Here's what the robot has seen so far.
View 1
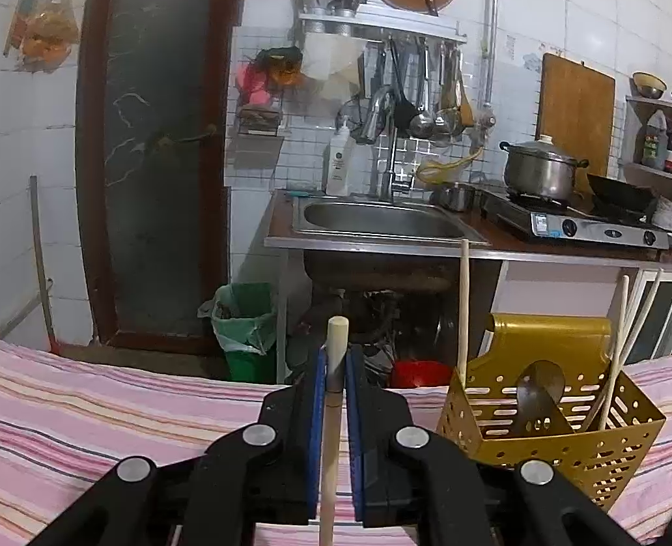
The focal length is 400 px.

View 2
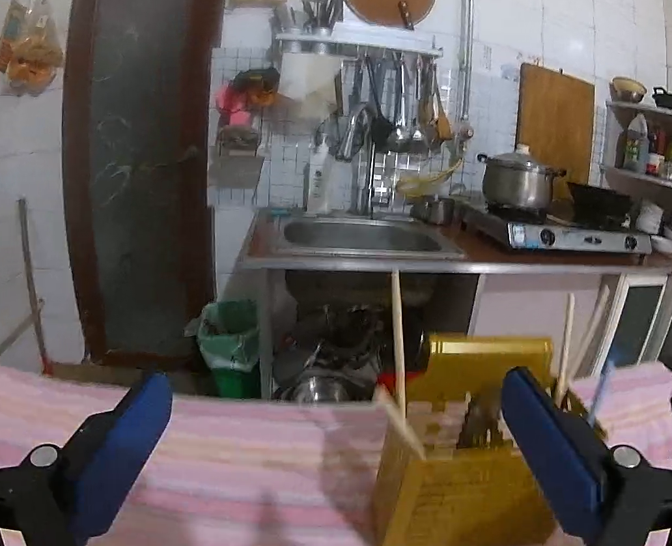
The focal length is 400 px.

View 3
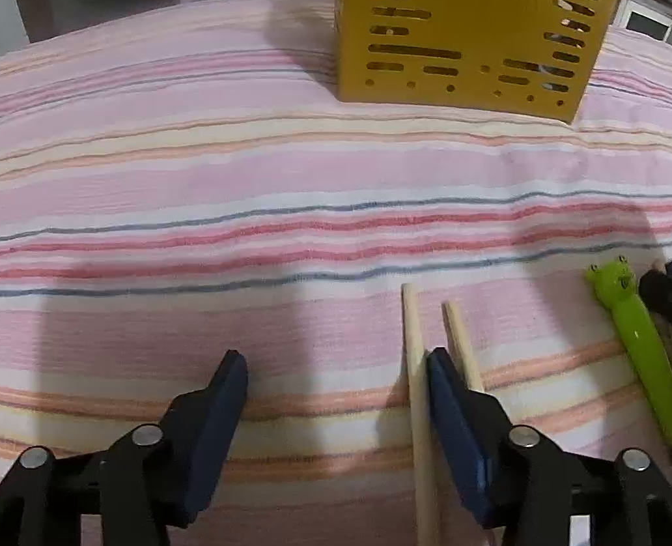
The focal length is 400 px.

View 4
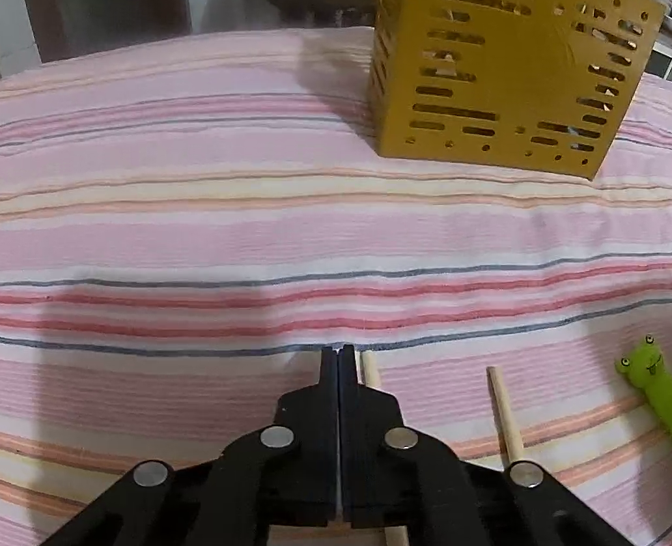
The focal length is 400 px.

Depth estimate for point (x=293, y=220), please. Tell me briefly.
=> The distance from the camera to point (x=293, y=220) is 0.6 ft.
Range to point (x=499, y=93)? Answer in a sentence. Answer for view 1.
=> By my estimate, point (x=499, y=93) is 4.5 ft from the camera.
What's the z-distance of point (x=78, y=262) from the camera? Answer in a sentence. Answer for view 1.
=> From where the picture was taken, point (x=78, y=262) is about 4.8 ft away.
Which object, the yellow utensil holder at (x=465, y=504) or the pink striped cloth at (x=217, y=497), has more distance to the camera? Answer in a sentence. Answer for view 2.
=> Of the yellow utensil holder at (x=465, y=504) and the pink striped cloth at (x=217, y=497), the camera is farther from the pink striped cloth.
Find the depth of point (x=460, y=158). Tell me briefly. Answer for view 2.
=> Point (x=460, y=158) lies at roughly 4.8 ft from the camera.
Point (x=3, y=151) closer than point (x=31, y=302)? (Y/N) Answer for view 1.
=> Y
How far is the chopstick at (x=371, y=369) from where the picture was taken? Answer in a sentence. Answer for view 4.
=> Looking through the camera, the chopstick at (x=371, y=369) is about 0.5 ft away.
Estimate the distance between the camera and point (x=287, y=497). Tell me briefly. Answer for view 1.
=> The camera depth at point (x=287, y=497) is 0.2 ft.
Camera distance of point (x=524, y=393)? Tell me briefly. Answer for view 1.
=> Measured from the camera, point (x=524, y=393) is 0.8 ft away.
